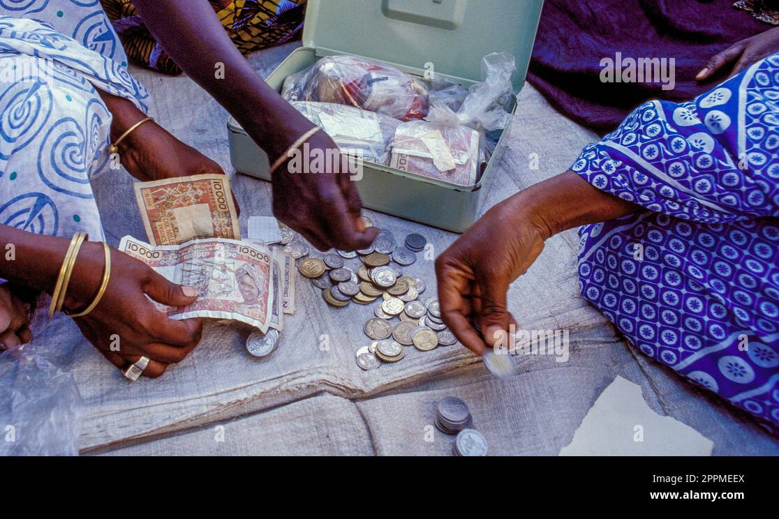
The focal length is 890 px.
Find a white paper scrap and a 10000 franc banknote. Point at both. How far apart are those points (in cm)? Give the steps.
White paper scrap: pixel (633, 427), depth ≈ 73.5 cm
10000 franc banknote: pixel (216, 277), depth ≈ 78.8 cm
Offset across the image ≈ 37.0 cm
Depth offset = 78.8 - 73.5 = 5.3 cm
Straight-line distance = √(offset across the image² + depth offset²) = √(37.0² + 5.3²) = 37.4 cm
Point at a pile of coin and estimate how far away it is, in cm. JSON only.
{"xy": [383, 296], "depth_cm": 83.6}
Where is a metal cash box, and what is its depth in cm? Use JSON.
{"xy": [418, 20], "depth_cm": 100.1}
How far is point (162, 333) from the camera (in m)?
0.724
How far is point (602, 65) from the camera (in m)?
1.032
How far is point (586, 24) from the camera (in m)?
1.098
